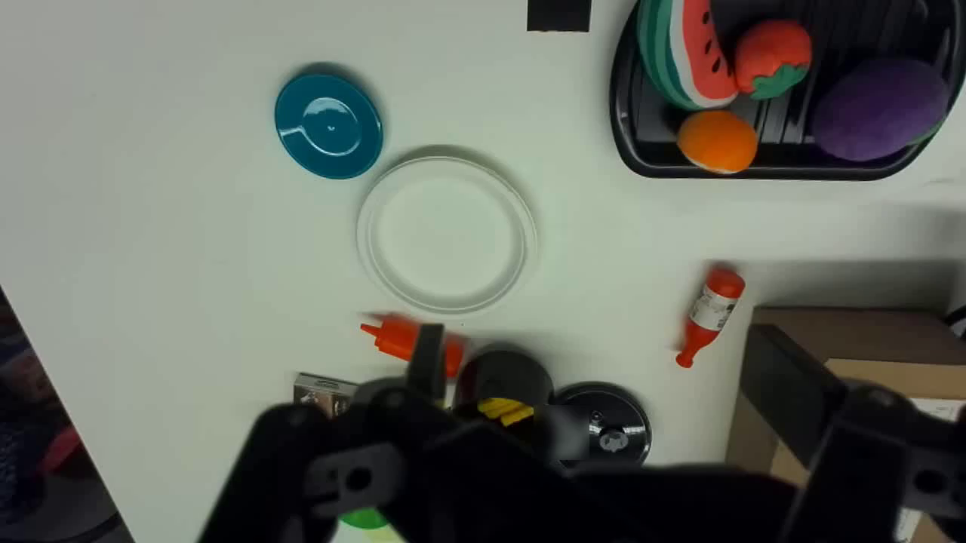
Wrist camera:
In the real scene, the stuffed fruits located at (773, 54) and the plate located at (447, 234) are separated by 31.2 cm, point to point.
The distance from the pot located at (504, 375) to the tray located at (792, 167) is 32.4 cm.
